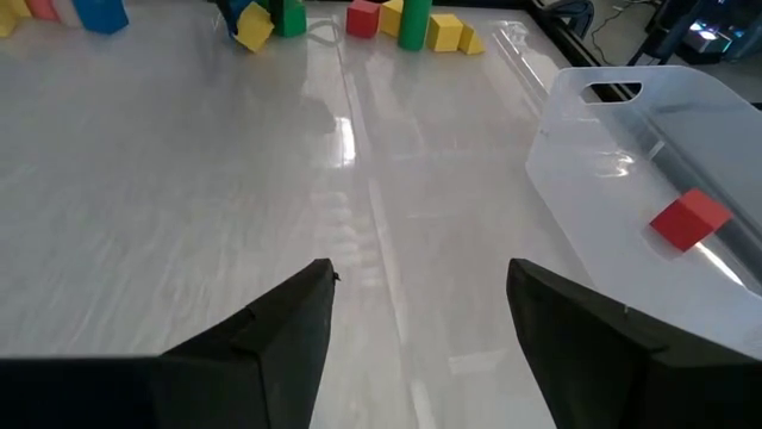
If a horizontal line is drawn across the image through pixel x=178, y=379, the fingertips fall above it.
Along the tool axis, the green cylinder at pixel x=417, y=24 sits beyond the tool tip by 38.2 centimeters.
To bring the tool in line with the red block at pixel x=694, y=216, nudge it right.
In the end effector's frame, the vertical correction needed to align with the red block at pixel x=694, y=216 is 4.1 centimeters down.
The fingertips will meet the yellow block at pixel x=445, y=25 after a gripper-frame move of 6.3 centimeters right, 10.3 centimeters up and 39.2 centimeters forward.
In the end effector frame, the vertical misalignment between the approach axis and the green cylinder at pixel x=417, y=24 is 10.3 centimeters up.
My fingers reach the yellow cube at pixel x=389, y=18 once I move 0.0 centimeters left, 11.2 centimeters up and 41.5 centimeters forward.
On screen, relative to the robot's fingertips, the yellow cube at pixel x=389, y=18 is higher.
